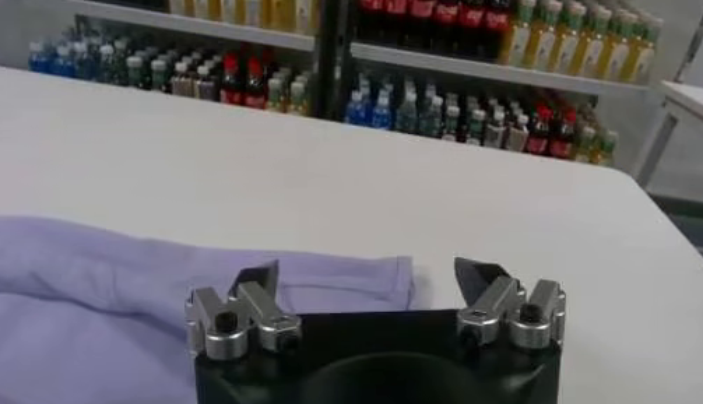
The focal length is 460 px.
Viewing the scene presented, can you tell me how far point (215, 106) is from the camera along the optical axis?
607mm

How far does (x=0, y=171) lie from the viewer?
1.406ft

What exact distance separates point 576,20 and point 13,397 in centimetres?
141.9

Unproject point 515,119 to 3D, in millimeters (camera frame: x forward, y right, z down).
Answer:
(1436, 519, -261)

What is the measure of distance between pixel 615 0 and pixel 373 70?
2.660ft

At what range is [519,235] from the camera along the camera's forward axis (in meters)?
0.44

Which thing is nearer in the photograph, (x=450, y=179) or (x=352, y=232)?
(x=352, y=232)

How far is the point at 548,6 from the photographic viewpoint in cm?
124.8

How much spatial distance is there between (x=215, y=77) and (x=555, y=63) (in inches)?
40.10

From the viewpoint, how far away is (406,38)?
1.34 meters

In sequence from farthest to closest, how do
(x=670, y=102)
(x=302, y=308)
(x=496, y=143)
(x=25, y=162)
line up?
(x=496, y=143)
(x=670, y=102)
(x=25, y=162)
(x=302, y=308)

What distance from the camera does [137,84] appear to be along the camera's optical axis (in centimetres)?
146.7

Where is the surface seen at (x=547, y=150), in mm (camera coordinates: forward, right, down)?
(1439, 624, -165)

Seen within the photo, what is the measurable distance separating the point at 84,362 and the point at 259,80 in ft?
4.10

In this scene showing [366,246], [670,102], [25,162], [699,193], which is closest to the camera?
[366,246]

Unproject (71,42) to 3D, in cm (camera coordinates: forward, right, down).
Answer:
(150.0, -87.6, -50.0)

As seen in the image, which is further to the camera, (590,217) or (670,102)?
(670,102)

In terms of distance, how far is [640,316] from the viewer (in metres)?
0.35

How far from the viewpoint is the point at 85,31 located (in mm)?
1606

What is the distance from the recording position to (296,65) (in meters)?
1.59

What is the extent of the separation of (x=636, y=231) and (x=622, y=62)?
3.446ft

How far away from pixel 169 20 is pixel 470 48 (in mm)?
860
